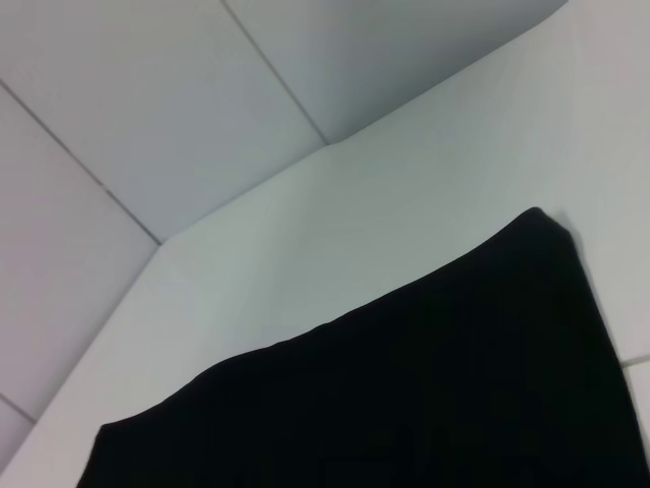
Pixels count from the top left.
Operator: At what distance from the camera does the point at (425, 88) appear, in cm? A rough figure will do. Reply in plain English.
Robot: The distance between the lens and the point at (425, 88) is 87 centimetres.
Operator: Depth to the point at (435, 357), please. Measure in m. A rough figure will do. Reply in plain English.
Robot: The estimated depth of the point at (435, 357) from the camera is 0.41 metres.
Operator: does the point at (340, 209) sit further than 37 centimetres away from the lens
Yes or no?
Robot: Yes
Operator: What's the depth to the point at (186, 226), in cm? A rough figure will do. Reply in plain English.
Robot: From the lens, the point at (186, 226) is about 114 centimetres away.
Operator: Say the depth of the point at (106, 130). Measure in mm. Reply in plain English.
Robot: The depth of the point at (106, 130) is 1028 millimetres.
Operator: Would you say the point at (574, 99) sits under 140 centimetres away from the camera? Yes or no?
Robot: Yes
